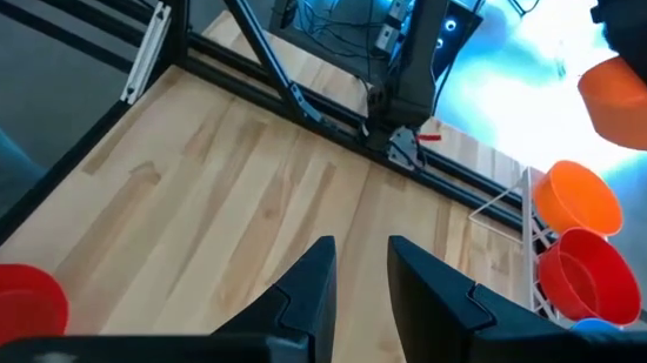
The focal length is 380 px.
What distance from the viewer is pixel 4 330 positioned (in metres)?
0.386

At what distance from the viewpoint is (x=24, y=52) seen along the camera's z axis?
5.036 feet

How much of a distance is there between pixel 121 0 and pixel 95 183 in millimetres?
348

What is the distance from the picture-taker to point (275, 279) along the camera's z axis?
50.8 centimetres

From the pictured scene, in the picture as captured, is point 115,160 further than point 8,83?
No

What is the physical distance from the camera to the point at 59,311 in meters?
0.393

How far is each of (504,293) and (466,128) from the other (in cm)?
181.9

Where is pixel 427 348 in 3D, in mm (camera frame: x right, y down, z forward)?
(21, 33, 75)

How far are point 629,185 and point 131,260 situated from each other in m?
3.172

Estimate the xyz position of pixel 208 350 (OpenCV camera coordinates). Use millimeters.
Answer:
(-11, 16, 35)

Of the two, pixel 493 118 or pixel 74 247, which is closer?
pixel 74 247

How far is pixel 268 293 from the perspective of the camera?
0.071 m

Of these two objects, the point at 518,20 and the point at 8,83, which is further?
the point at 518,20

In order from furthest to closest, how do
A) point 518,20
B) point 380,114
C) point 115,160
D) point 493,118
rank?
point 518,20 > point 493,118 > point 380,114 > point 115,160

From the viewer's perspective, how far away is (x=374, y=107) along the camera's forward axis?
0.629 m

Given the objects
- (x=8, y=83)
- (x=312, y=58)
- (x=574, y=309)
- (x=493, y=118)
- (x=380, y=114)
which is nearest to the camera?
(x=574, y=309)

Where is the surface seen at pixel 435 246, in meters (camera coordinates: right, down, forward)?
(0.185, 0.107, 0.624)

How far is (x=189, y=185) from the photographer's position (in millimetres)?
540

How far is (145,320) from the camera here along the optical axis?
1.419 ft

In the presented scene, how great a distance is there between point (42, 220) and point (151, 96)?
0.776 ft

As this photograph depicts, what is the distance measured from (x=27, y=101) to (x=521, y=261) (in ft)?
5.514

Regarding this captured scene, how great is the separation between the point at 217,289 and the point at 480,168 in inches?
21.54

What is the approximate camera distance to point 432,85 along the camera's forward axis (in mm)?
558
